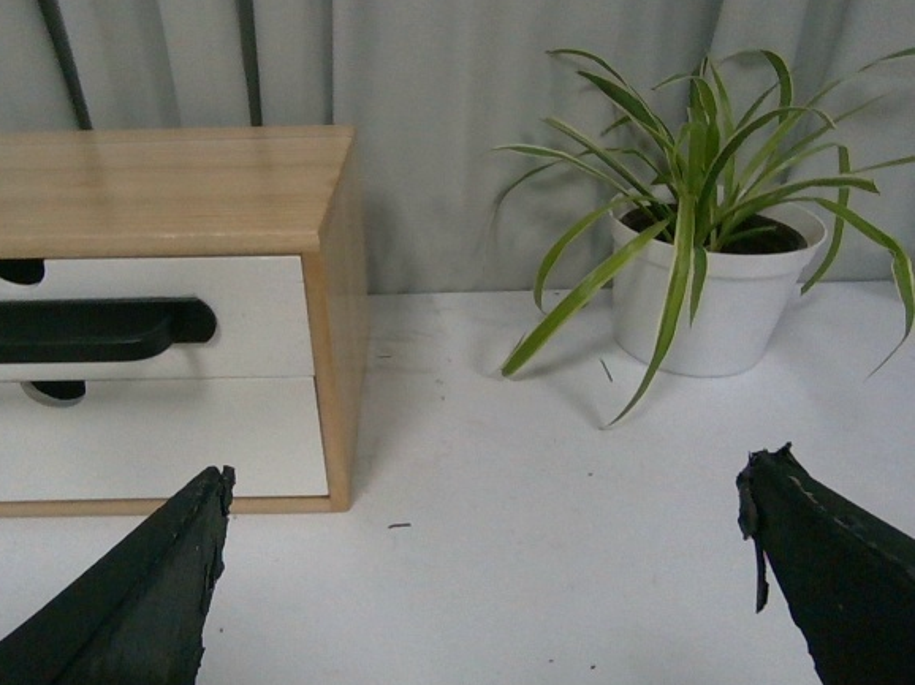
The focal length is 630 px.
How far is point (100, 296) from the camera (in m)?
0.345
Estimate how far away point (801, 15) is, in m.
0.529
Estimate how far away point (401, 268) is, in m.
0.693
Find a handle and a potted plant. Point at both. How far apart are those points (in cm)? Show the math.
Handle: pixel (121, 328), depth ~ 33.1 cm
Potted plant: pixel (705, 201), depth ~ 51.4 cm
Gap across the image ~ 40.8 cm
Depth gap = 51.4 - 33.1 = 18.3 cm
Total distance = sqrt(gap across the image**2 + depth gap**2) = sqrt(40.8**2 + 18.3**2) = 44.7 cm
